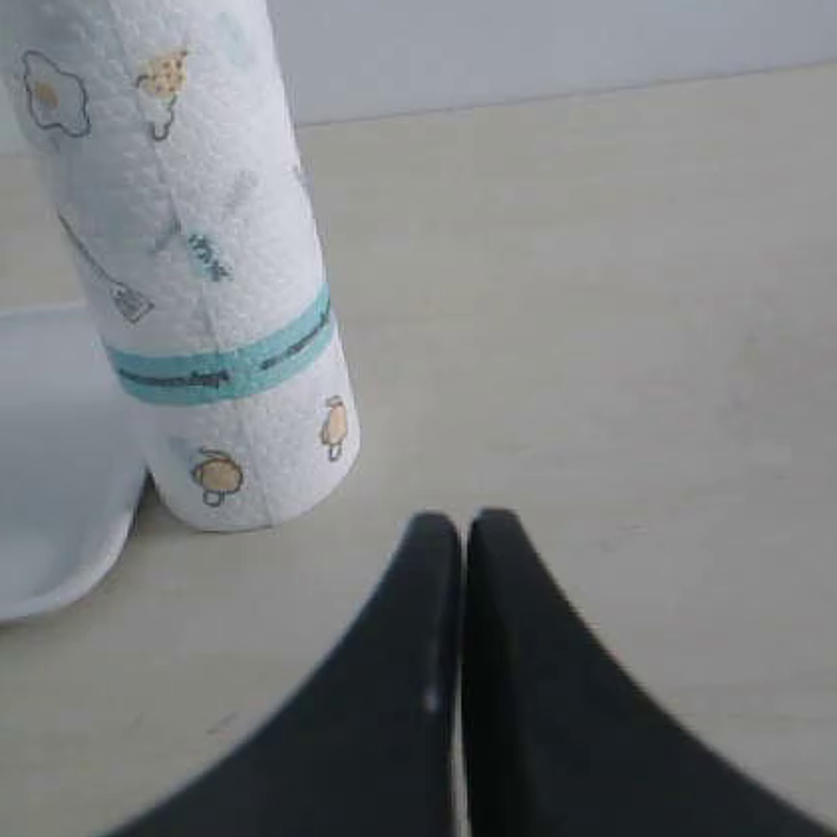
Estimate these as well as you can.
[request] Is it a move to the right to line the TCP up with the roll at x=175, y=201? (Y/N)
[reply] N
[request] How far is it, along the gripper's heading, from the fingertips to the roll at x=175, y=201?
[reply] 19.1 centimetres
